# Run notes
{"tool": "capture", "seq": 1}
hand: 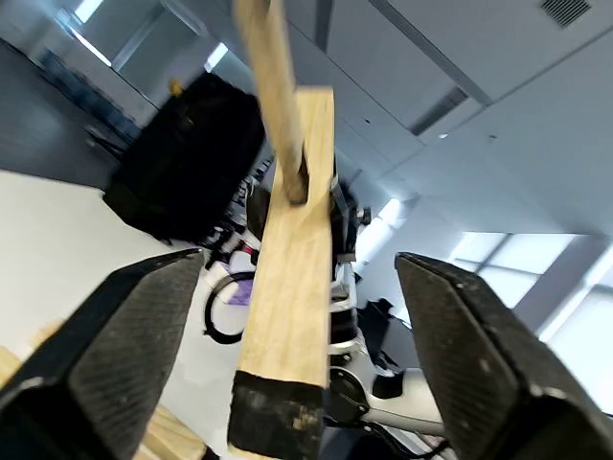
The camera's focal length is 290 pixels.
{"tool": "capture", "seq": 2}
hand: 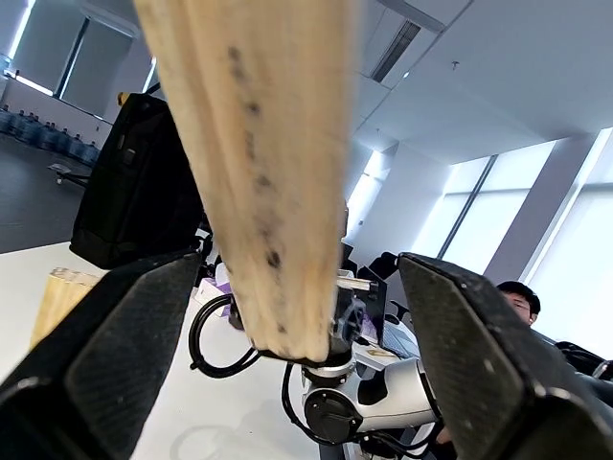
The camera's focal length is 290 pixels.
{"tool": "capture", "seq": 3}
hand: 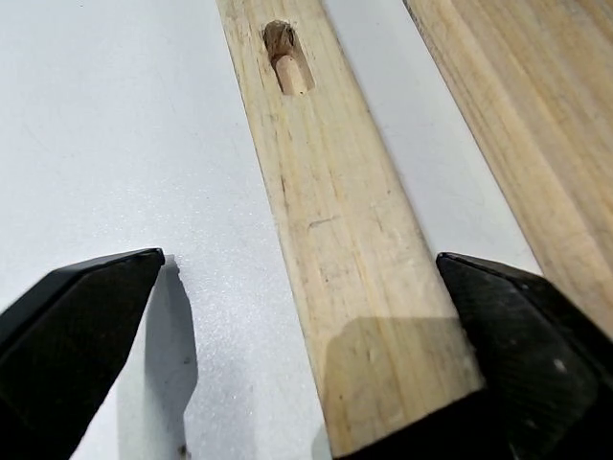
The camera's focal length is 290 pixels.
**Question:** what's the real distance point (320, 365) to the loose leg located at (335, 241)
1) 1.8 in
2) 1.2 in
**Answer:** 2)

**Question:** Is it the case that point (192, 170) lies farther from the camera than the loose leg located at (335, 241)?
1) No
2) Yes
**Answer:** 2)

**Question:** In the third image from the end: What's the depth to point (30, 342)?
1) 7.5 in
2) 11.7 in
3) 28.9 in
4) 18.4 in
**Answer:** 2)

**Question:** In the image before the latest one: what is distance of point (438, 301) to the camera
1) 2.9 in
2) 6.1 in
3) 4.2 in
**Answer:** 1)

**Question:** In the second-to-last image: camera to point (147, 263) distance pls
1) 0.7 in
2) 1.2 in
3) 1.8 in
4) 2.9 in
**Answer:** 4)

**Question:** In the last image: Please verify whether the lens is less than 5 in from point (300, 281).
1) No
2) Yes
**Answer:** 2)

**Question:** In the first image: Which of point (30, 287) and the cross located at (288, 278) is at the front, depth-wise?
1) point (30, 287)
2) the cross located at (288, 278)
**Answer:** 2)

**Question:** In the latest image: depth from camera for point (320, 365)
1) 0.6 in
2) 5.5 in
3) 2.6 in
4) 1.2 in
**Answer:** 3)

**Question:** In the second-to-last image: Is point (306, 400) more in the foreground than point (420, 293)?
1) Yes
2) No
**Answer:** 2)

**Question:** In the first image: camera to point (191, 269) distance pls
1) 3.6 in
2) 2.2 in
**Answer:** 1)

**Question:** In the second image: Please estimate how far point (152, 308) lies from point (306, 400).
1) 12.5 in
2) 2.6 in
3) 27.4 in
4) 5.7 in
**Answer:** 1)

